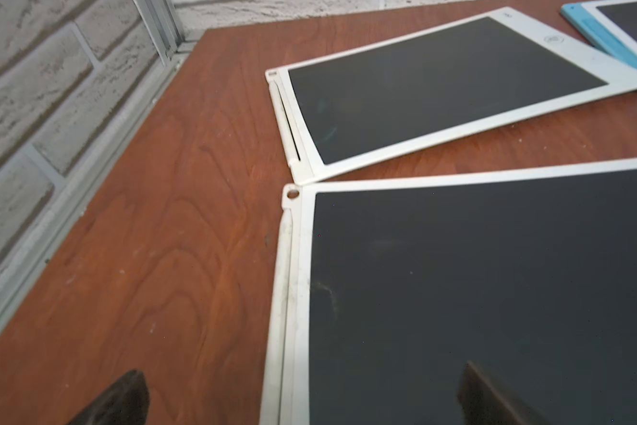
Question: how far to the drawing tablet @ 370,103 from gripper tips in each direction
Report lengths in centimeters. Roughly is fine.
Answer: 5 cm to the right, 3 cm up, 20 cm forward

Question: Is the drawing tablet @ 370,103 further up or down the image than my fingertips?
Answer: up

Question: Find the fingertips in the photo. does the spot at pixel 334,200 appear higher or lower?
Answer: higher

